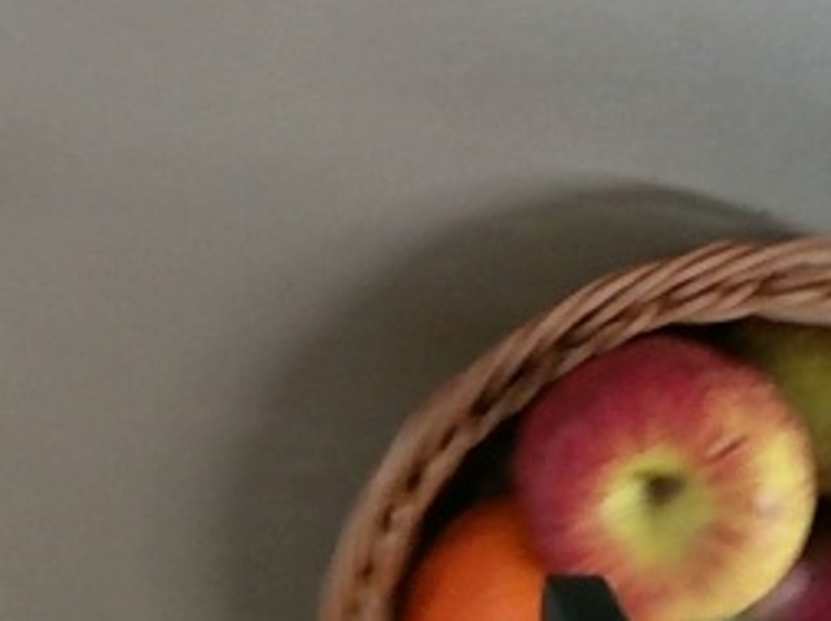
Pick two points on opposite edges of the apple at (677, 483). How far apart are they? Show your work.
True size ≈ 7.1 cm
Edge pixels: (534, 401), (799, 553)
Size in the image = √((799 − 534)² + (553 − 401)²) = 305 px
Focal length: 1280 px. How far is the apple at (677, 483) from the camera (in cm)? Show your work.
Distance = focal length × true size ÷ size in the image = 1280 × 7.1 ÷ 305 = 29.8 cm
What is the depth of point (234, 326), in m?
0.40
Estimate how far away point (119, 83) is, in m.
0.38
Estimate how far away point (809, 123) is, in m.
0.39
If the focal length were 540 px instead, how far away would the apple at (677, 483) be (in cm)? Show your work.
Distance = focal length × true size ÷ size in the image = 540 × 7.1 ÷ 305 = 12.6 cm
